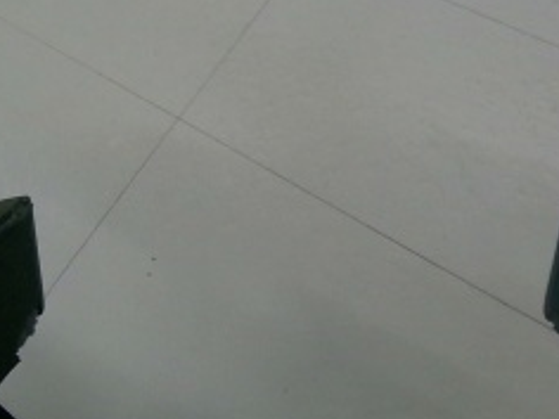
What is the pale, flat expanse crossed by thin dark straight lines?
A tiled surface
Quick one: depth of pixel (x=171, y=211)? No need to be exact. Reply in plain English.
About 17 cm from the camera.
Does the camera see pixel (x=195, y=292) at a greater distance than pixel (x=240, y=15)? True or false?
false
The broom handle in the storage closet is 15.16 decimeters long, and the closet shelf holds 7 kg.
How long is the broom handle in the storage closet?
15.16 decimeters
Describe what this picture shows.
A mostly empty pale grey surface with thin dark seams crossing it, a couple of tiny dark specks, and dark gripper fingers at the left and right edges.
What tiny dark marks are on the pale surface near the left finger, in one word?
Specks
